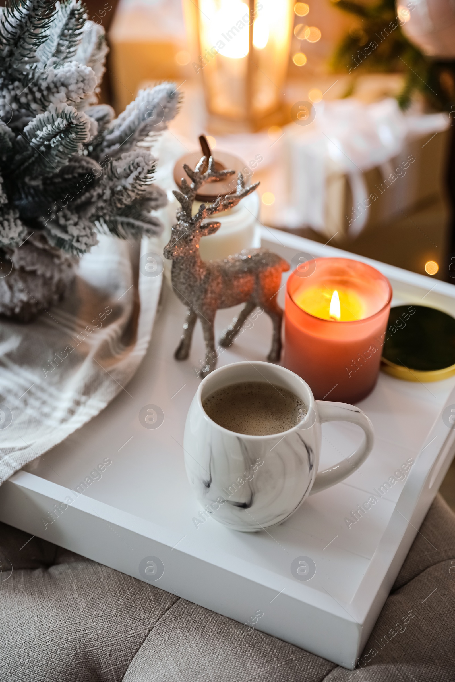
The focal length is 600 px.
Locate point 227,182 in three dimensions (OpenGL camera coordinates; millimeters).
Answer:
(0, 177, -667)

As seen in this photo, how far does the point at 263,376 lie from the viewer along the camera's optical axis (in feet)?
1.75

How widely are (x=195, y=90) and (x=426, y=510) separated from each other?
147 cm

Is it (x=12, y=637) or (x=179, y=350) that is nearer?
(x=12, y=637)

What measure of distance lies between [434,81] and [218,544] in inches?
45.7

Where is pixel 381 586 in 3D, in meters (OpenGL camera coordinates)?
(0.13, -0.21, -0.50)

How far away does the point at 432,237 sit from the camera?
5.24ft

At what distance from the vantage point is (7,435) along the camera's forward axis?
62 cm

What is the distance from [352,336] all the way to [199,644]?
12.7 inches

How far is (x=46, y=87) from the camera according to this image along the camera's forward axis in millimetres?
591

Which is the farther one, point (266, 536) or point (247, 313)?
point (247, 313)

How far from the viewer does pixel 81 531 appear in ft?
1.85

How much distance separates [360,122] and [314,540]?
3.71 feet

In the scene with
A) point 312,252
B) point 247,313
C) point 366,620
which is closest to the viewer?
point 366,620

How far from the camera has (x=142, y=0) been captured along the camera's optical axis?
1.86 meters

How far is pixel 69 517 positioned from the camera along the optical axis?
557 mm

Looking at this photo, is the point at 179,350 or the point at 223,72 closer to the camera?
the point at 179,350

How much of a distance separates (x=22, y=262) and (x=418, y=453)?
48cm

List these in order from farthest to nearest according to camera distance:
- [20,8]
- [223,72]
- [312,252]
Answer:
[223,72]
[312,252]
[20,8]

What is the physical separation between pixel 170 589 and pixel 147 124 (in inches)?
19.0

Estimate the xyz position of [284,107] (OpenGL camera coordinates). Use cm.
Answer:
(15, 64, -162)

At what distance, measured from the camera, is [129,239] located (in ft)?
2.41

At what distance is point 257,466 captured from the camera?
18.5 inches
